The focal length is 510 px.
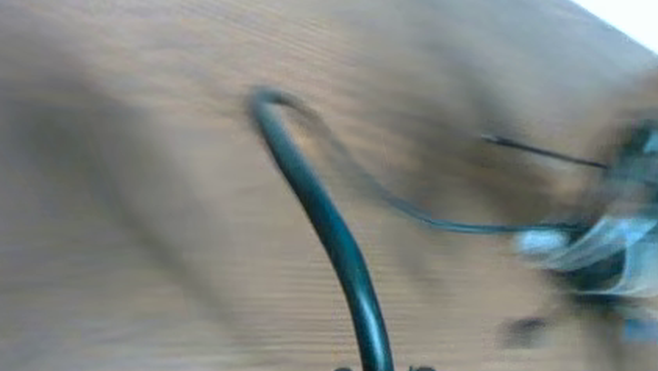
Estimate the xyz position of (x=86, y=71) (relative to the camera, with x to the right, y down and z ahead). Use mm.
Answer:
(-133, -63, 299)

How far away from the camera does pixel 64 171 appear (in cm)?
27.5

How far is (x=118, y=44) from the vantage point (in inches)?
12.37

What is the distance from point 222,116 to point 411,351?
20.3 cm

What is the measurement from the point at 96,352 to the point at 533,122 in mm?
460

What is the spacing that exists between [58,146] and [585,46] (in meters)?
0.659

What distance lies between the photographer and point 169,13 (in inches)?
13.38

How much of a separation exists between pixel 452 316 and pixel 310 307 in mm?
123

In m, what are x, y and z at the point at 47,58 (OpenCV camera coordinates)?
(-0.149, -0.067, 0.291)

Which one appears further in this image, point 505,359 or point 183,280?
point 505,359

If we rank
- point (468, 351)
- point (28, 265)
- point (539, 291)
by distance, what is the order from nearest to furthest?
point (28, 265)
point (468, 351)
point (539, 291)

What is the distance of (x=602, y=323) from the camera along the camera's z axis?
1.572 feet

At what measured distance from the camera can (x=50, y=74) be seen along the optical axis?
28.9 cm

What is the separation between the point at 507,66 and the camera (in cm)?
54.1

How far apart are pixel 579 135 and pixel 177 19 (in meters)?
0.464

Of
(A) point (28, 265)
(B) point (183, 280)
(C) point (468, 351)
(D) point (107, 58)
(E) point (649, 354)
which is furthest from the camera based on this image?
(E) point (649, 354)

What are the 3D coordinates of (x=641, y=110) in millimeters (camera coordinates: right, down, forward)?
(466, -113, 711)

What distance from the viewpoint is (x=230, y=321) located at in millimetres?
291

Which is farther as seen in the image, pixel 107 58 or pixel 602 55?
pixel 602 55

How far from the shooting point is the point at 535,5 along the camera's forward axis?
2.062 feet

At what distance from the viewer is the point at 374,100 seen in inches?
16.23

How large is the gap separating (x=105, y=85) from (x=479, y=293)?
0.303m
